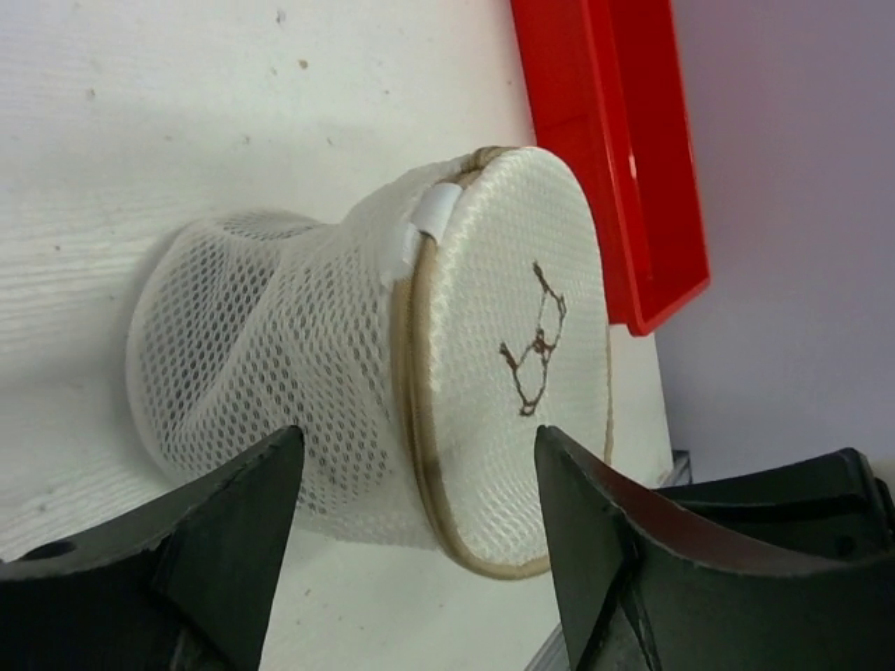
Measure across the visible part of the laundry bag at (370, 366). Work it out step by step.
Actual size ≈ 21.4 cm
Endpoints: (128, 375), (609, 359)
Size in the image = √((609 − 128)² + (375 − 359)²) = 481 px
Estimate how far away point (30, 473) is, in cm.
21.3
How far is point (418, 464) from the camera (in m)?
0.151
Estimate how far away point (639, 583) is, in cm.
7.3
